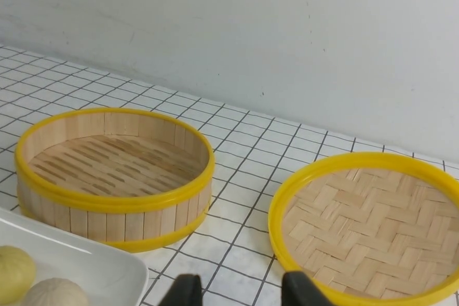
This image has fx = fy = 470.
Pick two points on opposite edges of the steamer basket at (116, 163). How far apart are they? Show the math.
Actual size ≈ 21.3 cm
Opposite edges: (15, 159), (211, 194)
Size in the image = √((211 - 15)² + (194 - 159)²) = 199 px
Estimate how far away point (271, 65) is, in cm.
82.0
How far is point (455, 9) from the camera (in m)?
0.677
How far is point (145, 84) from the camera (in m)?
0.911
